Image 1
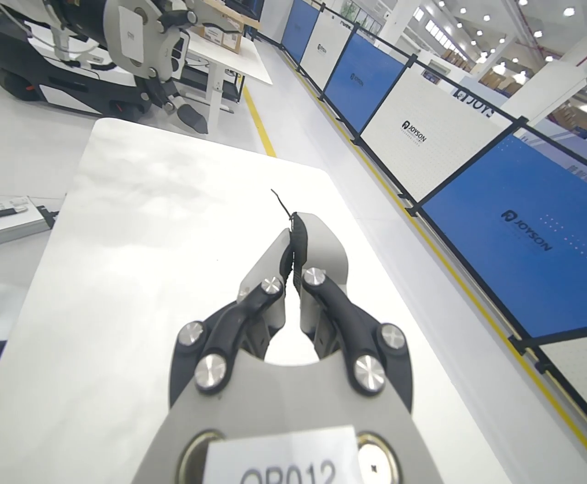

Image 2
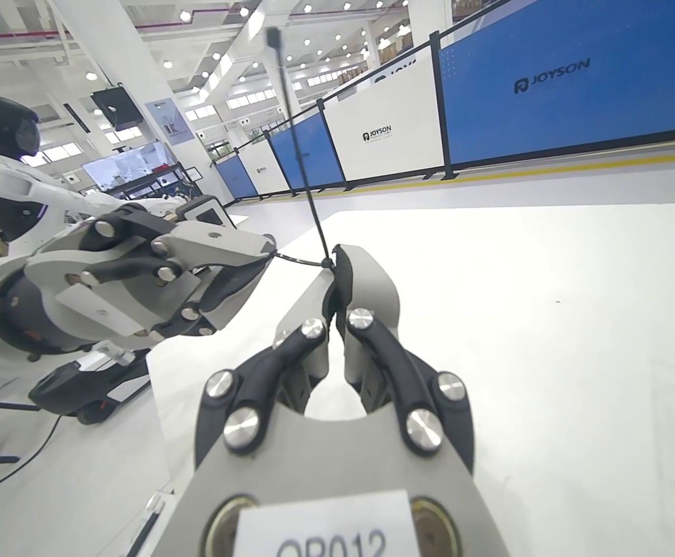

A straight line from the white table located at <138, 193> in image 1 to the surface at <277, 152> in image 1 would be 68 inches long.
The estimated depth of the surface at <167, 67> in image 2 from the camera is 192 inches.
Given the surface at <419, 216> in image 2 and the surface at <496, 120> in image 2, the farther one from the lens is the surface at <496, 120> in image 2.
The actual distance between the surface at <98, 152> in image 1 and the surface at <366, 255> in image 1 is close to 23 inches.
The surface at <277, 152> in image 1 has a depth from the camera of 76 inches.
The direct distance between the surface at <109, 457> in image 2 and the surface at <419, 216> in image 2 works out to 68 inches.
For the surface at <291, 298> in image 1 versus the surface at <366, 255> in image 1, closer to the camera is the surface at <291, 298> in image 1.
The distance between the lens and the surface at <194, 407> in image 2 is 11 inches.
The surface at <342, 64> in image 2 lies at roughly 207 inches from the camera.
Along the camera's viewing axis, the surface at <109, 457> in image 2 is 43 inches out.
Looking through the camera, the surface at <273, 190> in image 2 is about 177 inches away.
